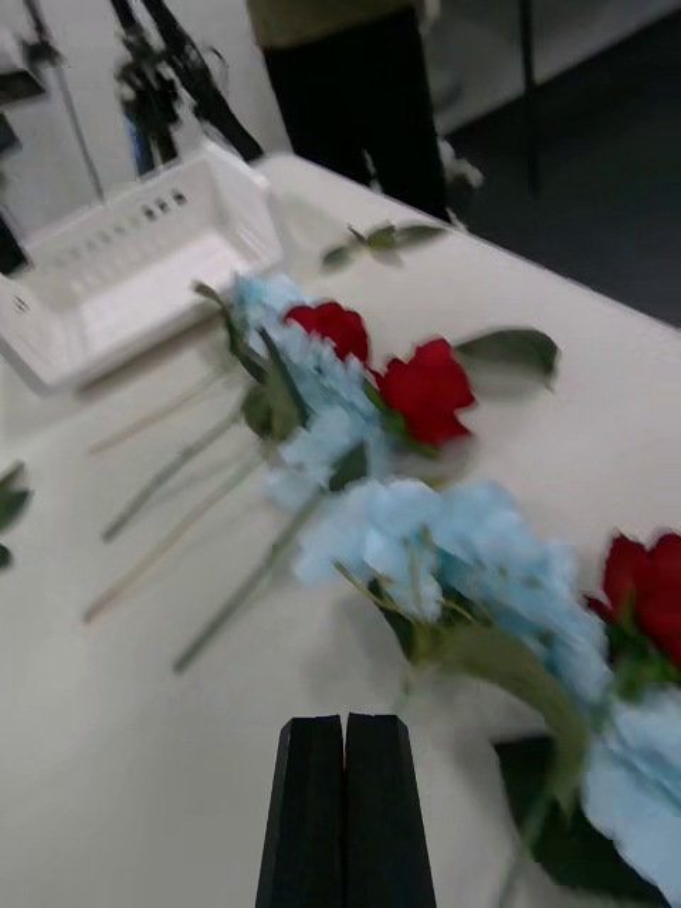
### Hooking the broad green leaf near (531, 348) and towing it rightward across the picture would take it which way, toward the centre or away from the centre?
Away from the centre.

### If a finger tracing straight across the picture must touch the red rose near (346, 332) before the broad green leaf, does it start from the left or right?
Left.

